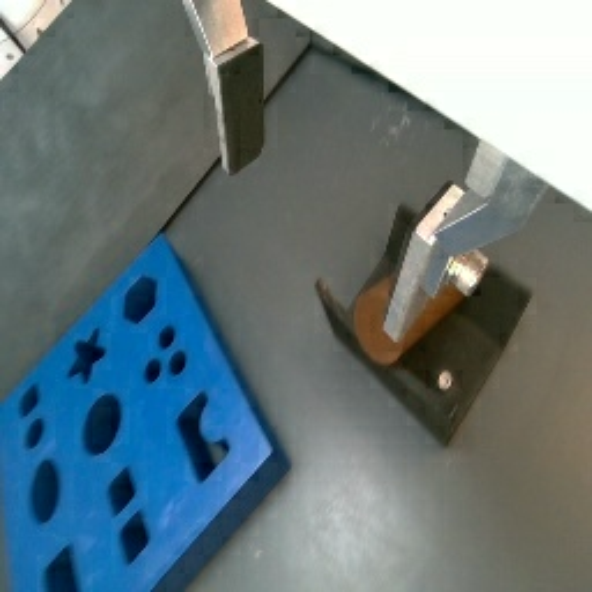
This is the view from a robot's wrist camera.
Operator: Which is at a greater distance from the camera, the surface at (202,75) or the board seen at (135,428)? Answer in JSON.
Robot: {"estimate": "surface at (202,75)"}
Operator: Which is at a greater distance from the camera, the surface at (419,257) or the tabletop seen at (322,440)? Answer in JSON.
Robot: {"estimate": "tabletop seen at (322,440)"}
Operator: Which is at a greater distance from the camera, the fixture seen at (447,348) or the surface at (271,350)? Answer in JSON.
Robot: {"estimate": "surface at (271,350)"}
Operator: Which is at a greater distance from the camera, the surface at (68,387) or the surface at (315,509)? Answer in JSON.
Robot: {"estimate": "surface at (68,387)"}
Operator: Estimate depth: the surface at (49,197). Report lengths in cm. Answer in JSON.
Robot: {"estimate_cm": 42.3}
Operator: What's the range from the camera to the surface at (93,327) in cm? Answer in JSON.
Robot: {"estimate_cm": 38.0}
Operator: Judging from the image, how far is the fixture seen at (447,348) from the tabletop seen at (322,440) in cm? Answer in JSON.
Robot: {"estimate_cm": 12.1}
